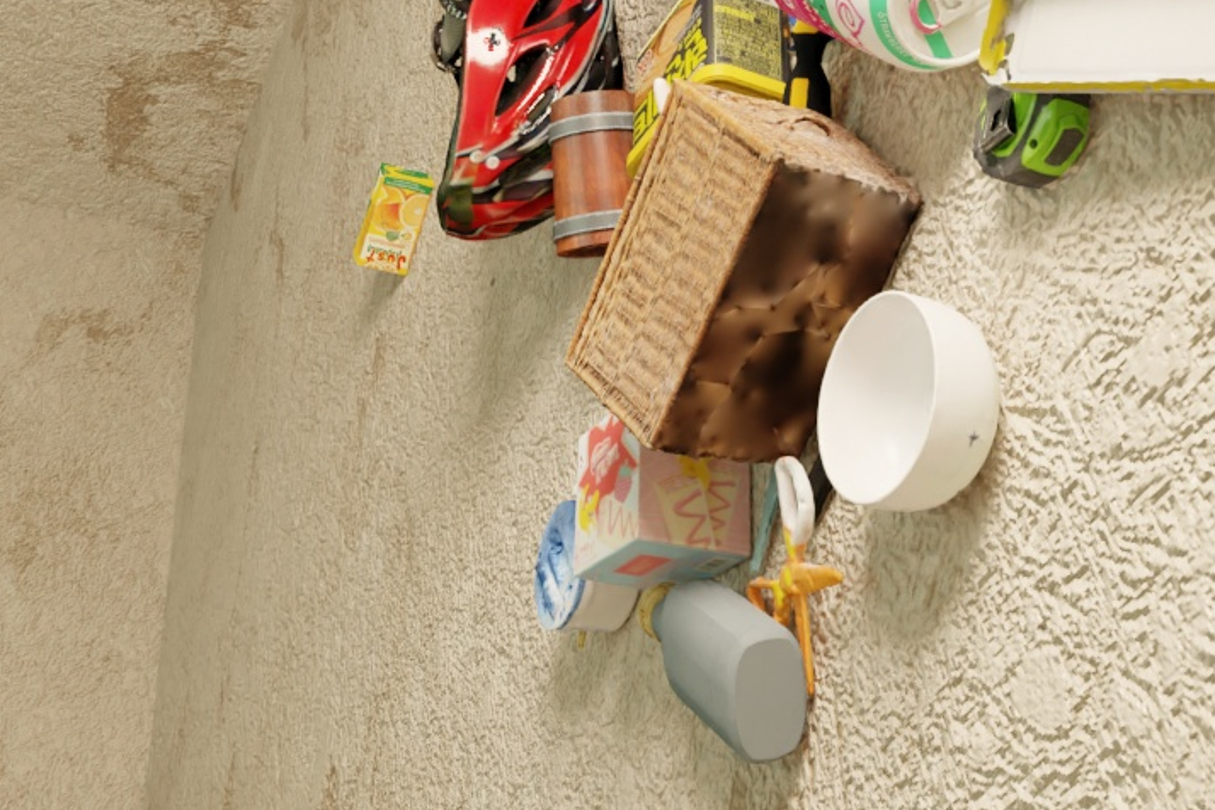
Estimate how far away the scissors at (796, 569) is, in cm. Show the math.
Edges: (788, 456), (808, 696)
Physical span across the line of sight ~ 13.0 cm
Apparent span = sqrt((808 - 788)**2 + (696 - 456)**2) = 241 px
Focal length ~ 1560 px
Distance from the camera = focal length * physical span / apparent span = 1560 * 13.0 / 241 = 84.1 cm
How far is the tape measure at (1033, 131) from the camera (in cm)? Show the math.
Edges: (974, 136), (1090, 136)
Physical span across the line of sight ~ 5.5 cm
Apparent span = 1090 - 974 = 116 px
Distance from the camera = focal length * physical span / apparent span = 1560 * 5.5 / 116 = 74.0 cm
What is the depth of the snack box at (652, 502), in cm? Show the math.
Edges: (574, 503), (753, 503)
Physical span across the line of sight ~ 11.0 cm
Apparent span = 753 - 574 = 179 px
Distance from the camera = focal length * physical span / apparent span = 1560 * 11.0 / 179 = 95.9 cm
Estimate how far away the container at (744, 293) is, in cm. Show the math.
Edges: (810, 111), (667, 451)
Physical span across the line of sight ~ 20.7 cm
Apparent span = sqrt((810 - 667)**2 + (451 - 111)**2) = 369 px
Distance from the camera = focal length * physical span / apparent span = 1560 * 20.7 / 369 = 87.5 cm
